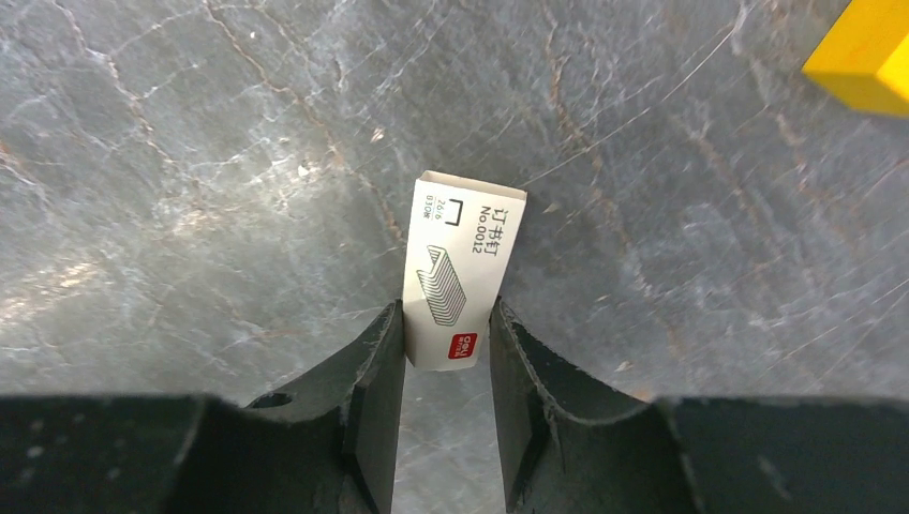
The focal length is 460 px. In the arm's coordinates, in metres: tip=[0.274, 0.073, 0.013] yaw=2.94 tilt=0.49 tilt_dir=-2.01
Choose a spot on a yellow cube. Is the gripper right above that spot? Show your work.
Yellow cube: pixel (857, 64)
Where the gripper would land: (447, 310)
Offset right in the picture: about 0.105 m
Offset up in the picture: about 0.074 m
Picture right, in the arm's axes = (cos(yaw), sin(yaw)) = (cos(2.94), sin(2.94)) = (-0.980, 0.200)
Picture up, in the arm's axes = (-sin(yaw), cos(yaw)) = (-0.200, -0.980)
Move = offset right * picture right + offset up * picture up = 0.105 * (-0.980, 0.200) + 0.074 * (-0.200, -0.980) = (-0.118, -0.052) m
Target = tip + move = (0.274, 0.073) + (-0.118, -0.052) = (0.156, 0.021) m
Distance to move = sqrt((-0.118)^2 + (-0.052)^2) = 0.129 m
Lined up (within 0.02 m)? 0.129 >= 0.02, so no
